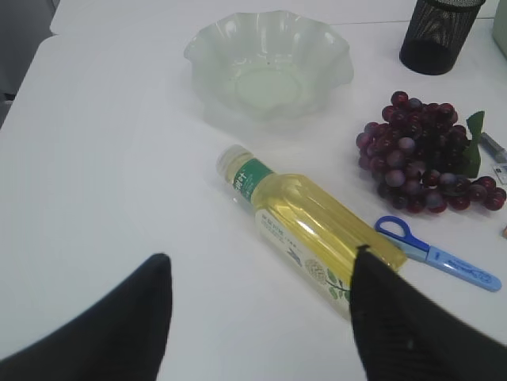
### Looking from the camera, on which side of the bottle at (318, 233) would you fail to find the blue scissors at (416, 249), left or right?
left

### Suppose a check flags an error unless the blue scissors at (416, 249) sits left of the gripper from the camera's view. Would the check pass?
no

